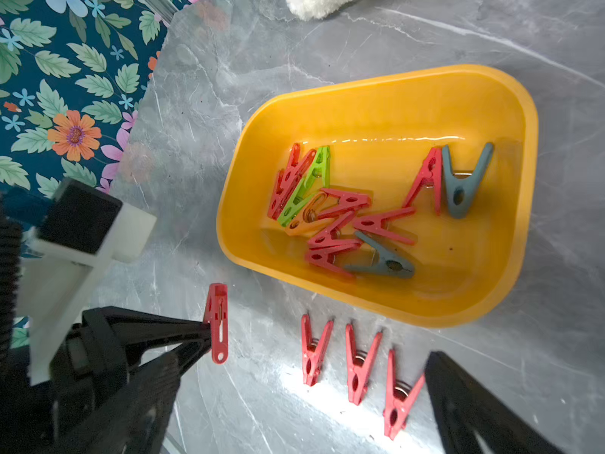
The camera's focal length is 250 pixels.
Q1. Say which is more distant from the camera: point column 379, row 334 or point column 330, row 62. Reply in plain English.
A1. Of point column 379, row 334 and point column 330, row 62, the one farther from the camera is point column 330, row 62.

Q2. Say which is more distant from the camera: point column 523, row 286 or point column 408, row 152. Reply in plain English.
A2. Of point column 523, row 286 and point column 408, row 152, the one farther from the camera is point column 408, row 152.

Q3. Tell me how far into the scene point column 342, row 280 sits, measured from the camera. Reply in plain English.
A3. The distance between the lens and point column 342, row 280 is 23.2 centimeters.

Q4. What's the depth to point column 591, row 357? Reply in plain English.
A4. Point column 591, row 357 appears at a camera distance of 16.1 centimeters.

Q5. If you measured straight from point column 330, row 62 to point column 379, row 334 with a ruler, what would you get? Reply in plain English.
A5. Point column 330, row 62 and point column 379, row 334 are 29.8 centimeters apart.

